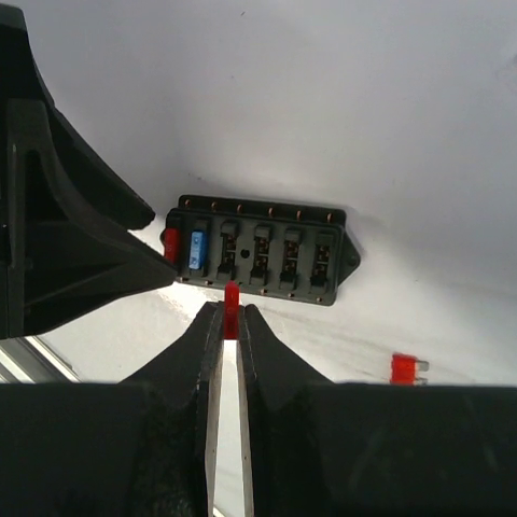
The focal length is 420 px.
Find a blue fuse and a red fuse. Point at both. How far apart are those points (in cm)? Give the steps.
Blue fuse: pixel (197, 250), depth ≈ 21.4 cm
Red fuse: pixel (171, 237), depth ≈ 22.0 cm
Difference in the image plane ≈ 1.6 cm
Depth difference = 22.0 − 21.4 = 0.6 cm
Distance = √(difference in the image plane² + depth difference²) = √(1.6² + 0.6²) = 1.7 cm
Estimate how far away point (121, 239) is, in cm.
17.8
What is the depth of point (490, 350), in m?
0.217
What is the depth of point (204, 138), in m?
0.241
